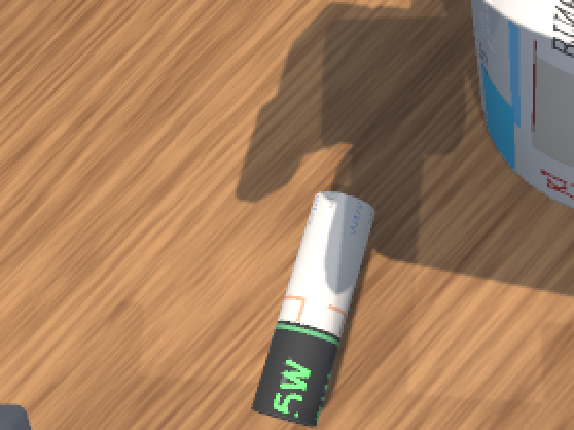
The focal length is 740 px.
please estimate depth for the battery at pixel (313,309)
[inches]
approx. 6.1 in
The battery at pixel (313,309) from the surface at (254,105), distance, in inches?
approx. 2.5 in
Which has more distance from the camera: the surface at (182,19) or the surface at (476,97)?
the surface at (182,19)
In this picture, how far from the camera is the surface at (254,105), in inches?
approx. 7.7 in
